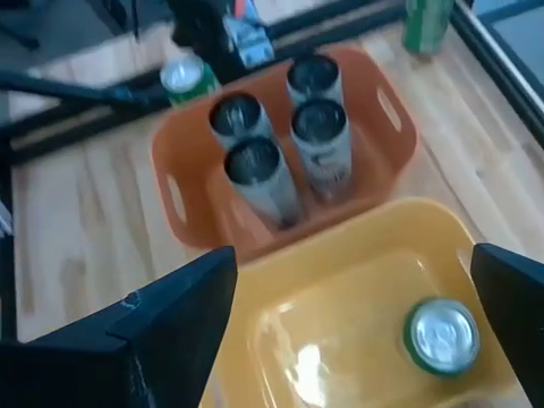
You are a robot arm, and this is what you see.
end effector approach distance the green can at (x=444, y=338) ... 14.7 centimetres.
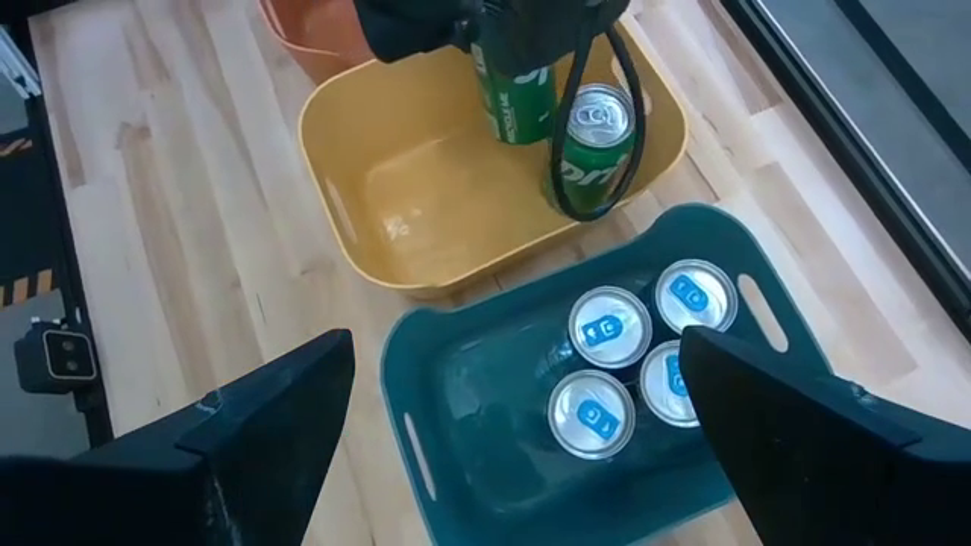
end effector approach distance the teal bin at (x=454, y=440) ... 24.3 centimetres.
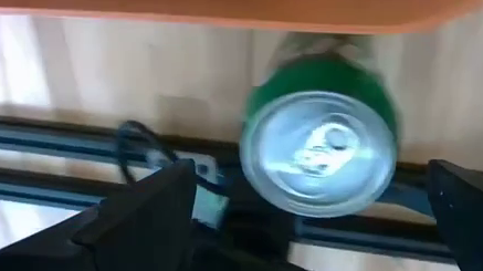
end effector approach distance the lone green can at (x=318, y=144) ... 2.1 centimetres.
